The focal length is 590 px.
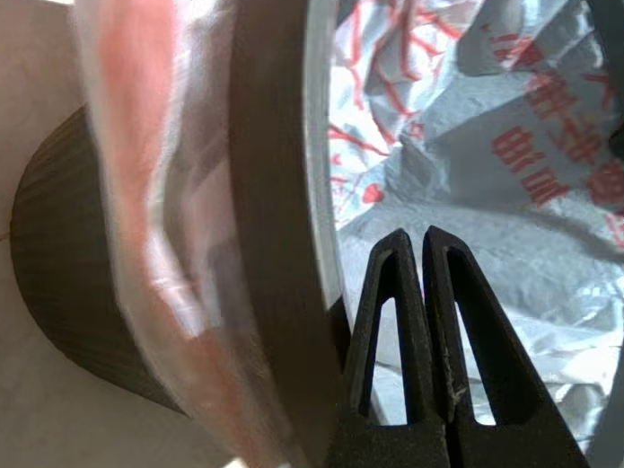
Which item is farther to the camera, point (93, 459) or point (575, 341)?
point (93, 459)

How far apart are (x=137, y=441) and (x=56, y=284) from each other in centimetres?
14.1

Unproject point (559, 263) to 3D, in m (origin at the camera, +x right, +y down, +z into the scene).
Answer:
(0.112, 0.013, 0.254)

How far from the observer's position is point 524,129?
0.26 meters

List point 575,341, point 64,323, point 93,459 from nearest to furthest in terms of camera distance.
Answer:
point 575,341 < point 64,323 < point 93,459

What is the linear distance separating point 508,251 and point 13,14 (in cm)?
30.9

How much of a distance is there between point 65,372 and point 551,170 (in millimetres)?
298

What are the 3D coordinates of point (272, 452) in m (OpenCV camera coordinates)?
(-0.008, 0.047, 0.123)

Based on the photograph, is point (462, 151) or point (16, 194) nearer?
point (462, 151)

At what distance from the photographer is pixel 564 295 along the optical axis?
249 millimetres

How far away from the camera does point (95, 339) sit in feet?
0.97

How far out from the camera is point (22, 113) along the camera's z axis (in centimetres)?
35.7

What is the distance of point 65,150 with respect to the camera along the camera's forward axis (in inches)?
11.63

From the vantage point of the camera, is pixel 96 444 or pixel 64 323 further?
pixel 96 444

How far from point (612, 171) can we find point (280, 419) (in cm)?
21.3

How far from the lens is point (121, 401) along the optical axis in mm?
379

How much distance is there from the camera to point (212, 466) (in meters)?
0.42

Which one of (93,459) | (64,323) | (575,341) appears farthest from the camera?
(93,459)

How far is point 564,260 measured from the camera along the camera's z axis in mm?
254

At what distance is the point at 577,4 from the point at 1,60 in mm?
308

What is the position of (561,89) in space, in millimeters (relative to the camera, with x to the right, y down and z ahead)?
(112, -65, 256)

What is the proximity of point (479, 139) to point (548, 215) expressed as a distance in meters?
0.05

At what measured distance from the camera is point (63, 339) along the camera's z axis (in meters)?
0.34
